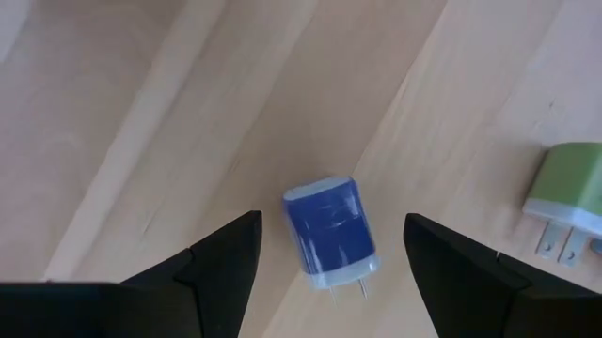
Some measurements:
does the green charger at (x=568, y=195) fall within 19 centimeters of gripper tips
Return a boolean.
true
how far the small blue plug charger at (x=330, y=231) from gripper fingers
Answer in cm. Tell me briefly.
Measured from the fingertips, the small blue plug charger at (x=330, y=231) is 0.5 centimeters away.
